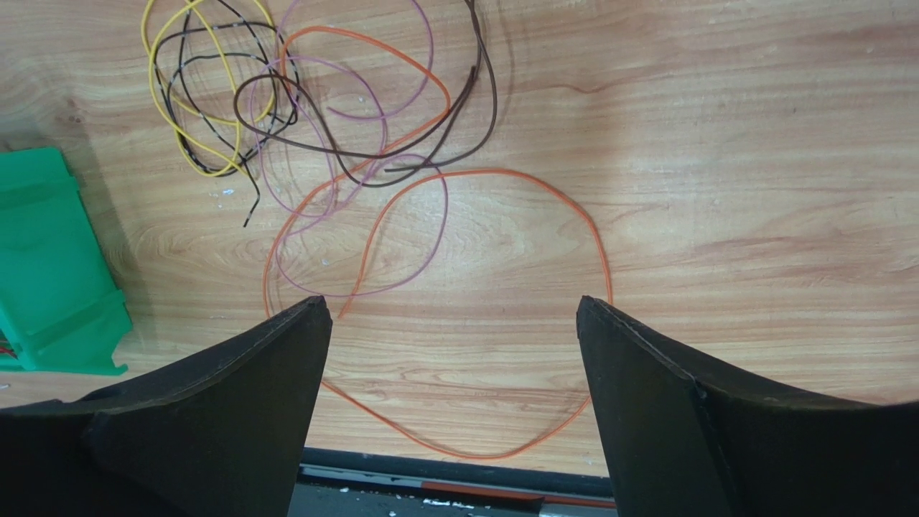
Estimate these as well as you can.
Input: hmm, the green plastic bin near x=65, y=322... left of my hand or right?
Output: left
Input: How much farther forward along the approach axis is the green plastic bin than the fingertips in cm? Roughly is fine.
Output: 8
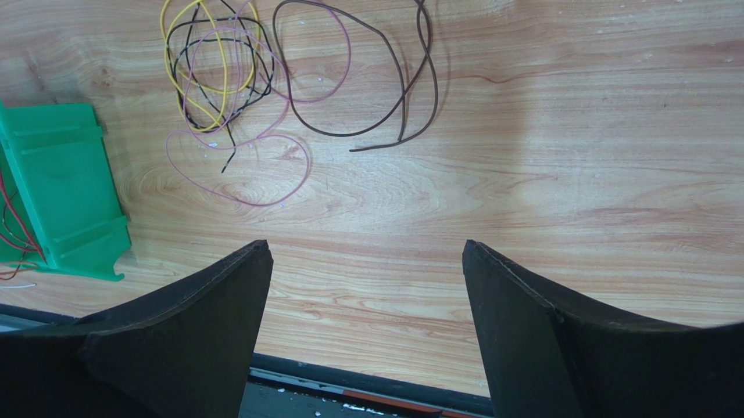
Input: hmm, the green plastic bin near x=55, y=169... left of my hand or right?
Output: left
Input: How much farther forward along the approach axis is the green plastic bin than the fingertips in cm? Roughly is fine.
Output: 14
